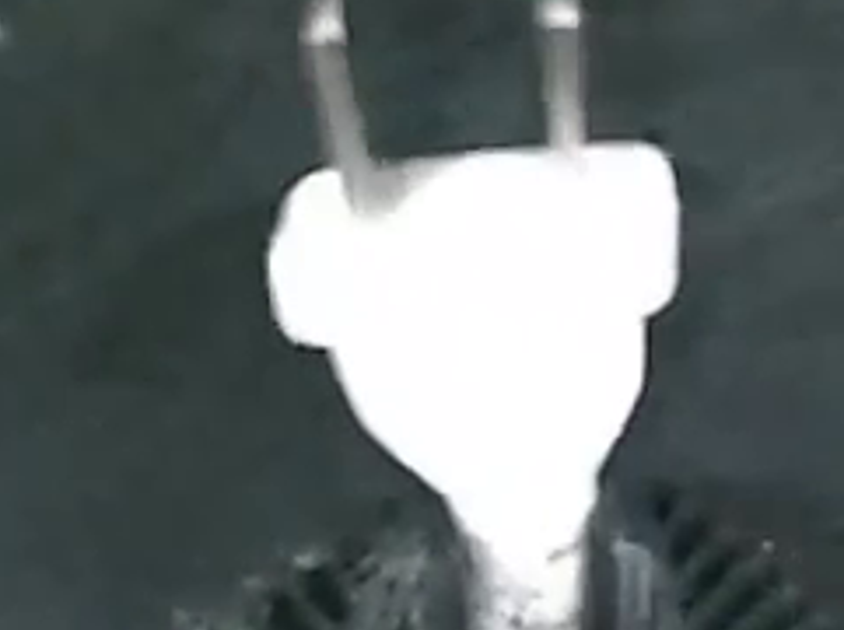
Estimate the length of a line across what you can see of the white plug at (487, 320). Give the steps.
Actual size ≈ 2.3 cm
Endpoints: (278, 320), (646, 320)
Apparent size = 646 - 278 = 368 px
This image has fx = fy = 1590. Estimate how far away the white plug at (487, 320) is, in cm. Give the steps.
Distance from the camera = focal length · actual size / apparent size = 1590 · 2.3 / 368 = 9.9 cm
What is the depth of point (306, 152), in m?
0.099
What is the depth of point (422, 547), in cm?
11.4
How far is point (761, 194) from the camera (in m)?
0.099
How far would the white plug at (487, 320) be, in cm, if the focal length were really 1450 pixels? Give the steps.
Distance from the camera = focal length · actual size / apparent size = 1450 · 2.3 / 368 = 9.1 cm
